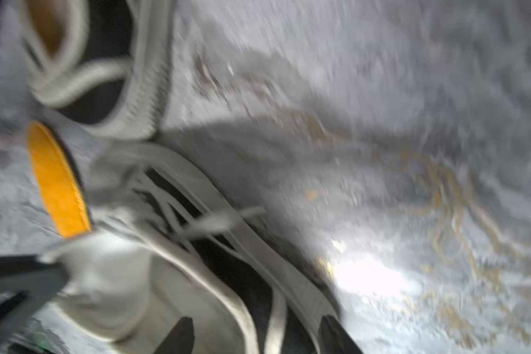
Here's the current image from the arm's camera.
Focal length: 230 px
fingertip approach distance the orange insole at (55, 183) (cm) ... 19
sideways offset of the orange insole at (55, 183) from fingertips (cm; use signs: + is right) ... -24
